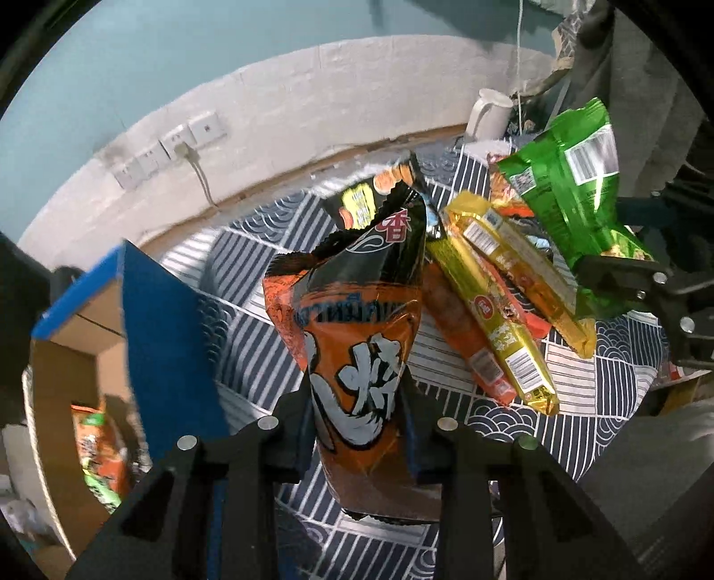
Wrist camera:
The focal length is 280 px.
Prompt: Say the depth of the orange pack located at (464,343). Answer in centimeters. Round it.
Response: The orange pack located at (464,343) sits about 22 centimeters away.

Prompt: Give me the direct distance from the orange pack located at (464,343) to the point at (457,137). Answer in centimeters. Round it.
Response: Approximately 96 centimeters.

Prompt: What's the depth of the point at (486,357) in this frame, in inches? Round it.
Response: It's about 9 inches away.

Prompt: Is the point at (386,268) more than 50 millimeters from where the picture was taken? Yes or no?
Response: Yes

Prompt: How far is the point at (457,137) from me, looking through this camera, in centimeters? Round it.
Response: It's about 86 centimeters away.

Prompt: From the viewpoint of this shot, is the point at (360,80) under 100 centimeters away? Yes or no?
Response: Yes

